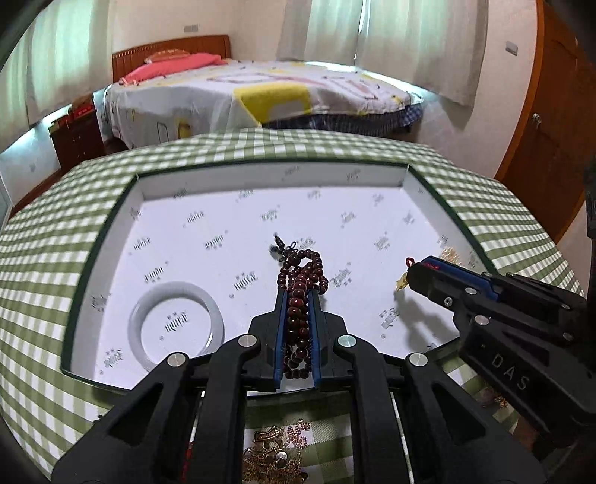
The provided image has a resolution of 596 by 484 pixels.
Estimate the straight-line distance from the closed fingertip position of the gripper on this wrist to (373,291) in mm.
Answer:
69

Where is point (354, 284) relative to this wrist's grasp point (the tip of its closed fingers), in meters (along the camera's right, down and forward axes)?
(0.043, -0.001, 0.040)

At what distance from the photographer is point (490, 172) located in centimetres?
114.7

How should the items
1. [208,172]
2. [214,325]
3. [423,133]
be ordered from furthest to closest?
[423,133], [208,172], [214,325]

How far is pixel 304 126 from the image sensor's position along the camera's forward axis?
541mm

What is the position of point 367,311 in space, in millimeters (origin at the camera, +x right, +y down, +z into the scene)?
(50, 51, 155)

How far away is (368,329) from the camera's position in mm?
145

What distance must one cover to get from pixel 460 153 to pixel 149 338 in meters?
1.818

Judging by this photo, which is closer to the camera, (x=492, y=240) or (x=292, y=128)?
(x=492, y=240)

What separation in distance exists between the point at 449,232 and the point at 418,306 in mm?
100

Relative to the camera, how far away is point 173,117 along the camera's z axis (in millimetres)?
531

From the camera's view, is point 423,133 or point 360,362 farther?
point 423,133

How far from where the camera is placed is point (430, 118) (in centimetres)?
126.2

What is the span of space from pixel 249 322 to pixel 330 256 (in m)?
0.085

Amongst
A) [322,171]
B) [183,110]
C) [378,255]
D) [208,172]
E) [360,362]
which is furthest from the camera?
[183,110]

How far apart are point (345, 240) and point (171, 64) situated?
2.107m

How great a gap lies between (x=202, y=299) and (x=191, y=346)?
3.3cm

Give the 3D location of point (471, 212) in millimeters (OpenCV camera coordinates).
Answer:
(262, -42, 273)

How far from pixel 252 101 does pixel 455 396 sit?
0.508 m

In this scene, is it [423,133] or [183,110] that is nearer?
[183,110]

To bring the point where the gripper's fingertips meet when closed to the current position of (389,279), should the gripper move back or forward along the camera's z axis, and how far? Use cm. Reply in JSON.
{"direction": "forward", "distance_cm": 4.5}

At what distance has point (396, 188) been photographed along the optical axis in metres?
0.276

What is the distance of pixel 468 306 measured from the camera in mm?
82

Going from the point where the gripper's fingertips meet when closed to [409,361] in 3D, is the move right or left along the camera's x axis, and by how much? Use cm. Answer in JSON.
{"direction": "right", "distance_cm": 3.9}

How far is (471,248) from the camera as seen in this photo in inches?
6.92

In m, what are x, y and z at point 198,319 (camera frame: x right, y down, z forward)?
(-0.067, 0.054, 0.138)

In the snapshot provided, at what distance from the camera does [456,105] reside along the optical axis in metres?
1.074
